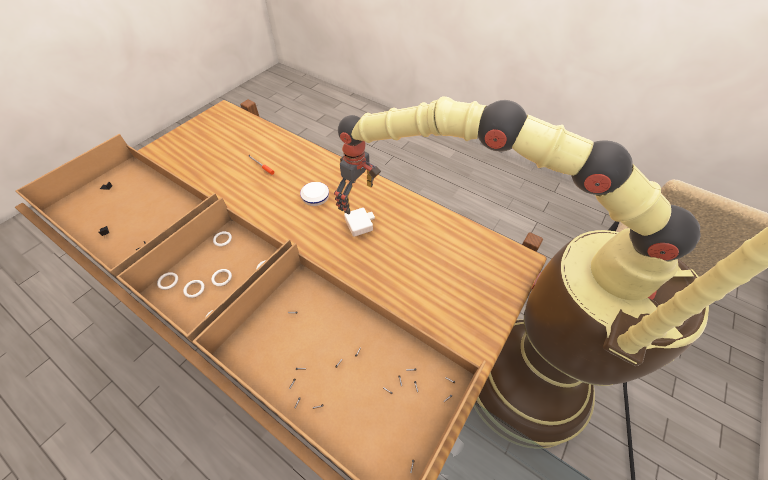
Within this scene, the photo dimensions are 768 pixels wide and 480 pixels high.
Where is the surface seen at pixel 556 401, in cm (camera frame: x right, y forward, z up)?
(67.2, 141.6, -62.9)

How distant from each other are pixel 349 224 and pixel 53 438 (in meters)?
1.60

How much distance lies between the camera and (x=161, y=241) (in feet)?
3.93

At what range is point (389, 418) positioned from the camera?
0.96m

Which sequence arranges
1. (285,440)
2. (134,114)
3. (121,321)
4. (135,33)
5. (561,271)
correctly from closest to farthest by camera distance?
(285,440), (561,271), (121,321), (135,33), (134,114)

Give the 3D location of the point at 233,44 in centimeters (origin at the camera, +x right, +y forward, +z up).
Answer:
(-124.6, 301.0, 161.9)

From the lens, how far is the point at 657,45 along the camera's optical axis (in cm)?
179.1

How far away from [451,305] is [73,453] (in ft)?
5.62

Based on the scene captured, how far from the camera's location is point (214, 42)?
2.87m

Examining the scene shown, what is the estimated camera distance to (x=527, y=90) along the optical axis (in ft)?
7.56

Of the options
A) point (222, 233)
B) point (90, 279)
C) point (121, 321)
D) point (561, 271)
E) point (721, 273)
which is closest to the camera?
point (721, 273)

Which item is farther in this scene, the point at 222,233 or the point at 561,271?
the point at 222,233

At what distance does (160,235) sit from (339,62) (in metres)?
2.40

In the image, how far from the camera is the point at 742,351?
1828 mm

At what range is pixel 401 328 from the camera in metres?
1.11

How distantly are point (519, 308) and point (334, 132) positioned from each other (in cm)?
215.5

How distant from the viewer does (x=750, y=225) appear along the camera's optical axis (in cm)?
122.8

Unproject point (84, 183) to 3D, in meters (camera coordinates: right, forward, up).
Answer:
(-1.205, 1.462, 0.227)

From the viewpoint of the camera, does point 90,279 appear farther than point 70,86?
No

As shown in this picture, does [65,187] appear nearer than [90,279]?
Yes

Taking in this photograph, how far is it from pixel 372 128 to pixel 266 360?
717 mm

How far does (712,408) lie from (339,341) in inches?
70.86

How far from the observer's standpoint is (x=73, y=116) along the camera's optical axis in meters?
2.32
